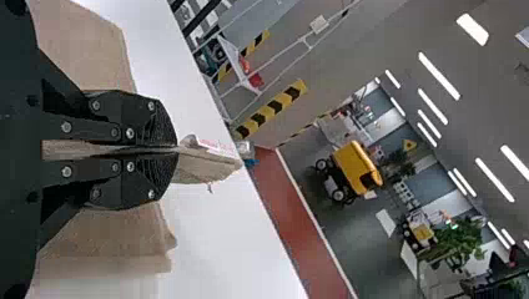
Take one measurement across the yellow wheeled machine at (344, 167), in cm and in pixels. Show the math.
True size ≈ 72.3 cm
Opposite edges: (336, 151), (360, 195)
Size in pixels = √((360 − 336)² + (195 − 151)²) = 50 px
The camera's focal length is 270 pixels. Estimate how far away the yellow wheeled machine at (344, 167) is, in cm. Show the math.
Distance from the camera = focal length × true size / size in pixels = 270 × 72.3 / 50 = 390.4 cm
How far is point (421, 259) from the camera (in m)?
7.145
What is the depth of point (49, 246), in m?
0.209
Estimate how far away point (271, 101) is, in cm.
232.8
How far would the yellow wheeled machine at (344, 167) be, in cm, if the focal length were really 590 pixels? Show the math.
Distance from the camera = focal length × true size / size in pixels = 590 × 72.3 / 50 = 853.1 cm
